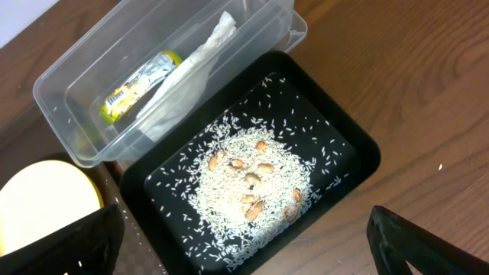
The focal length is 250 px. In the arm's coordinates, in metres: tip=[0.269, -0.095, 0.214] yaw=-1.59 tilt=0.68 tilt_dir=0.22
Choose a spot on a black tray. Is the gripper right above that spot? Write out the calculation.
Black tray: at (273, 83)
Where the gripper would land: (276, 204)
Gap right in the picture ≈ 0.001 m
Gap up in the picture ≈ 0.157 m
Picture right, in the arm's axes = (cos(yaw), sin(yaw)) = (cos(-1.59), sin(-1.59)) = (-0.019, -1.000)
Picture up, in the arm's axes = (-sin(yaw), cos(yaw)) = (1.000, -0.019)
Move = gap right × picture right + gap up × picture up = 0.001 × (-0.019, -1.000) + 0.157 × (1.000, -0.019) = (0.157, -0.004) m
New position = tip + move = (0.269, -0.095) + (0.157, -0.004) = (0.426, -0.099) m
Distance to move = √(0.157² + (-0.004)²) = 0.157 m
Lined up (within 0.02 m)? 0.157 ≥ 0.02, so no
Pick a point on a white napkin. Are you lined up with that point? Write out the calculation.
White napkin: at (176, 107)
Where the gripper would land: (276, 204)
Gap right in the picture ≈ -0.116 m
Gap up in the picture ≈ 0.115 m
Picture right, in the arm's axes = (cos(yaw), sin(yaw)) = (cos(-1.59), sin(-1.59)) = (-0.019, -1.000)
Picture up, in the arm's axes = (-sin(yaw), cos(yaw)) = (1.000, -0.019)
Move = gap right × picture right + gap up × picture up = -0.116 × (-0.019, -1.000) + 0.115 × (1.000, -0.019) = (0.117, 0.114) m
New position = tip + move = (0.269, -0.095) + (0.117, 0.114) = (0.386, 0.019) m
Distance to move = √(0.117² + 0.114²) = 0.163 m
Lined up (within 0.02 m)? 0.163 ≥ 0.02, so no
